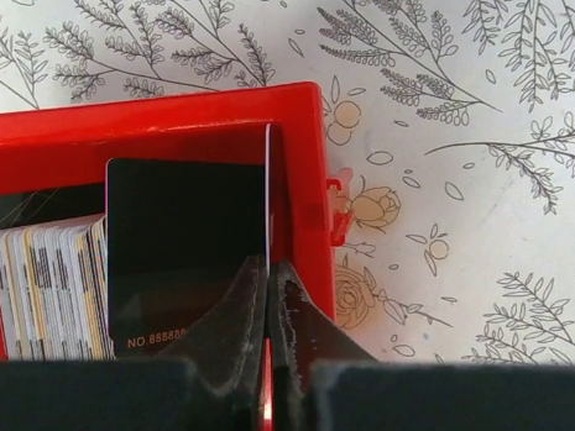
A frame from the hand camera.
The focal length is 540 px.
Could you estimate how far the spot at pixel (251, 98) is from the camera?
approximately 14.0 cm

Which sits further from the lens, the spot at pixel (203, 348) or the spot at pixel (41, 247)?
the spot at pixel (41, 247)

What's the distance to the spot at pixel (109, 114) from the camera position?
approximately 14.7 cm

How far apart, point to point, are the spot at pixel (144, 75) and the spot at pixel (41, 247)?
approximately 9.2 cm

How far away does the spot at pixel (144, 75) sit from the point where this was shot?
approximately 22.2 cm

